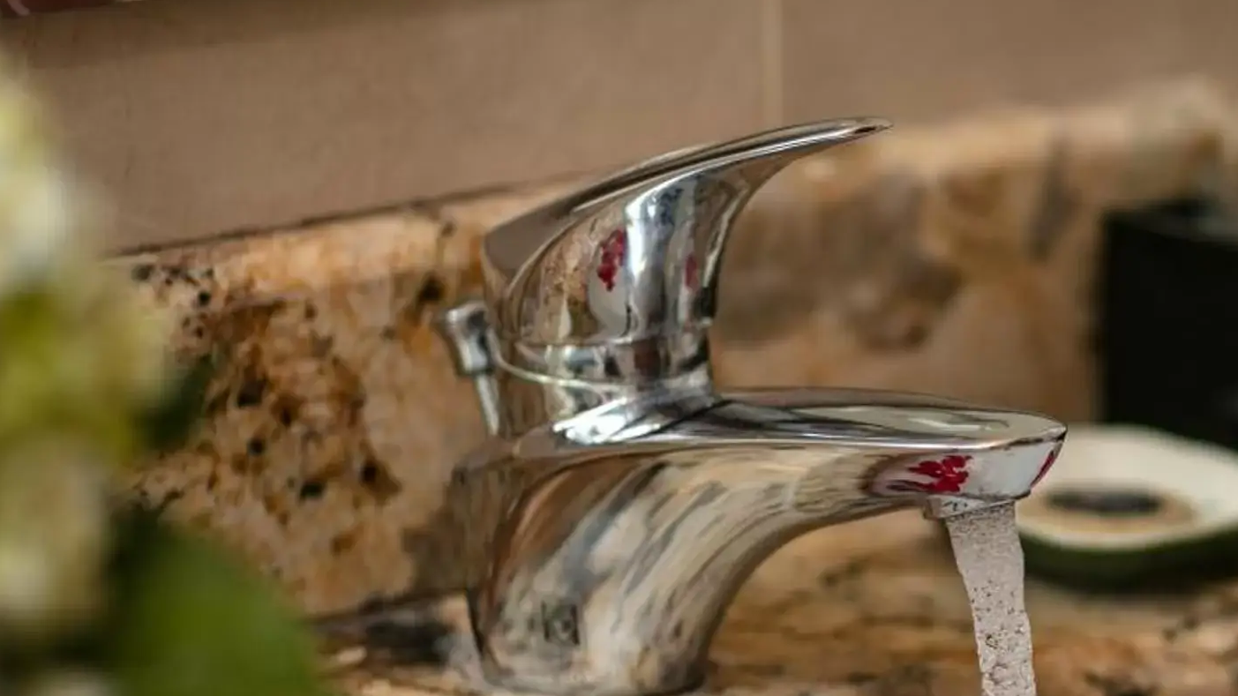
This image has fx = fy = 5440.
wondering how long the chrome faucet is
0.16 metres.
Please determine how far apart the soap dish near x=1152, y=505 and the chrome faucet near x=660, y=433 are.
0.21 metres.
